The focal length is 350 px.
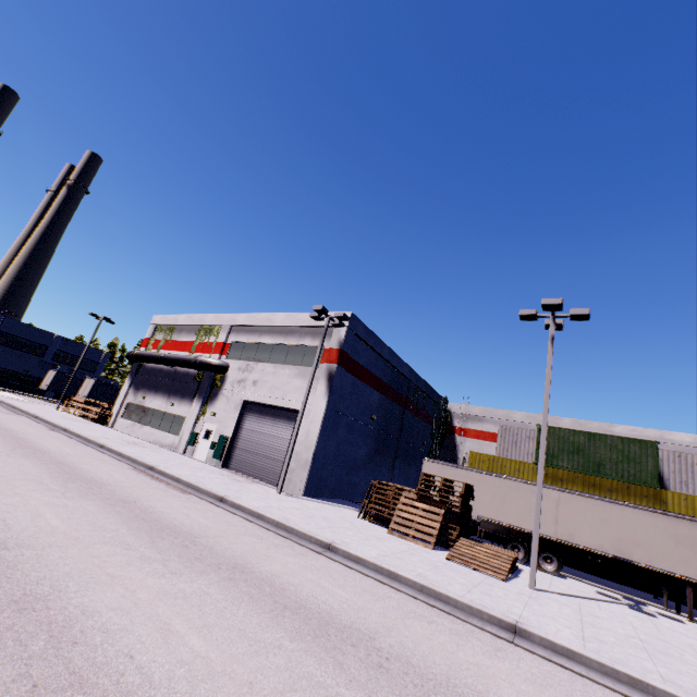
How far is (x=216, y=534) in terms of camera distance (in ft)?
30.7

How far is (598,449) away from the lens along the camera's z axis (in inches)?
867

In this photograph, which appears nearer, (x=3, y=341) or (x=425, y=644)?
(x=425, y=644)

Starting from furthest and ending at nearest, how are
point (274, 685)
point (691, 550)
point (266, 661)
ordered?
1. point (691, 550)
2. point (266, 661)
3. point (274, 685)

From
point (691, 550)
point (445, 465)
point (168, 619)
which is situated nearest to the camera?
point (168, 619)

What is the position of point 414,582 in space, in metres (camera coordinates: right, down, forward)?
(1.67, 5.94, 8.86)

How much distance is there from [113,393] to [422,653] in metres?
46.7

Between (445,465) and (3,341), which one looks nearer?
(445,465)

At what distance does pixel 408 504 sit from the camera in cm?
1521

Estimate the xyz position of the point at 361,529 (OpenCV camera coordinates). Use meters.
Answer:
(0.49, 7.09, 13.62)

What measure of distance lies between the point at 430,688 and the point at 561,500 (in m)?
17.1

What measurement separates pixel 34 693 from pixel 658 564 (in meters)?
22.1

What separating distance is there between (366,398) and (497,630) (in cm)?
1691

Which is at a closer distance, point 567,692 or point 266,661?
point 266,661

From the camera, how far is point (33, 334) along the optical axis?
56.8m

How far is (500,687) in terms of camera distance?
17.8 feet

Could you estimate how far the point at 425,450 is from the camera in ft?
112

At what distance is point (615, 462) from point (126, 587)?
84.0 feet

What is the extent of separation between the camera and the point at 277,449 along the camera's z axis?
21.1m

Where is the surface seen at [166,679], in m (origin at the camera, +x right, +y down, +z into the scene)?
(-2.01, 3.65, 3.85)

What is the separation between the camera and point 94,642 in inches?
163

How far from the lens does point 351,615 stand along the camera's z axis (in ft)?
21.6

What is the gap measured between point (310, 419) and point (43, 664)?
1652cm
